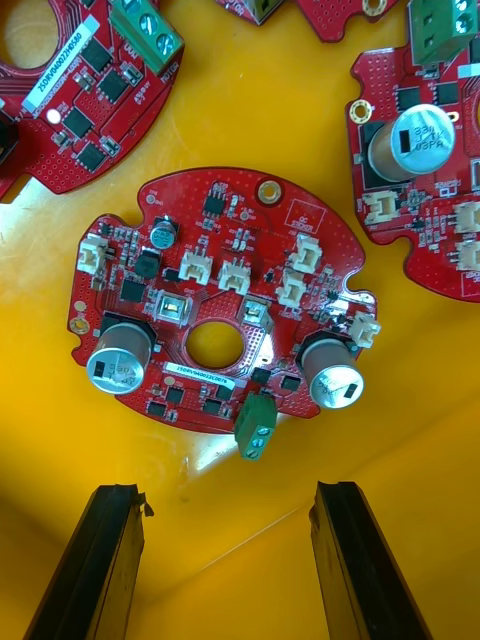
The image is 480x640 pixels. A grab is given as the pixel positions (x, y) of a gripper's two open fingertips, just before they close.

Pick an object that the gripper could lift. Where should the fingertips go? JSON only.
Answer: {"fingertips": [[62, 325], [184, 369]]}

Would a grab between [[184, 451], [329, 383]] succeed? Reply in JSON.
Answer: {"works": false, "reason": "blocked"}

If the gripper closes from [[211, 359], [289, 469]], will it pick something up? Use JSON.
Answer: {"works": true}

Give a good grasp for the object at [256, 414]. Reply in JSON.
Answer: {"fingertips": [[211, 405], [294, 432]]}

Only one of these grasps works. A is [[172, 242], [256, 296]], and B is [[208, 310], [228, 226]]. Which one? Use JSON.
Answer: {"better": "B", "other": "blocked"}

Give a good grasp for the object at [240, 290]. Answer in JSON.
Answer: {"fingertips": [[203, 313], [230, 222]]}

